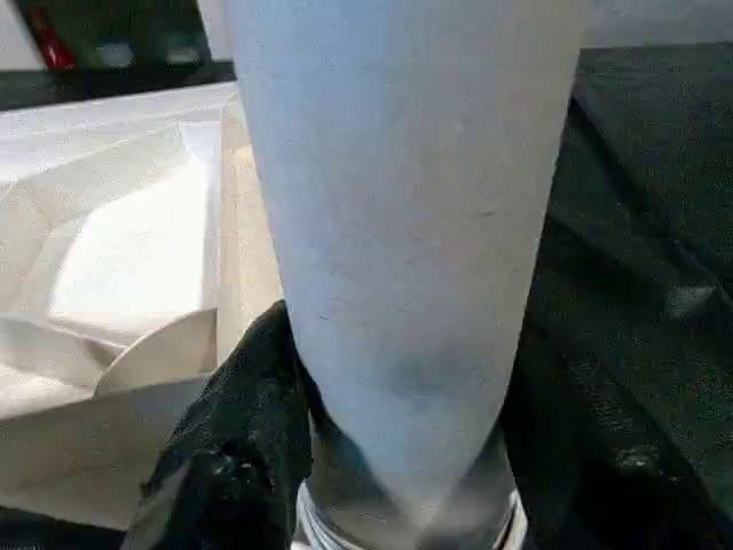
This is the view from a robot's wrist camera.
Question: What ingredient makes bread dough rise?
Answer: Yeast

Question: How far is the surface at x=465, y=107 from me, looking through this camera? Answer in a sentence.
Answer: I'd say 4.8 centimeters.

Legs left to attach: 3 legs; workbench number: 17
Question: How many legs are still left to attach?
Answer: 3 legs

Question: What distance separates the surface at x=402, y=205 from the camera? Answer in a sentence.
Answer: The depth is 5.4 centimeters.

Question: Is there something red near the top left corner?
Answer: Yes, there is a small red object there.

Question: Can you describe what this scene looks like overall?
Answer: A large, pale, rounded object that narrows toward the bottom fills the middle of the view, with dark gripper parts at its lower sides. To the left is a white, open box-like item in bright light, and to the right is a dark, wrinkled surface. A small red object shows in the top left corner.

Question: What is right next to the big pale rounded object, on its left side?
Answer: A white, open box-like item

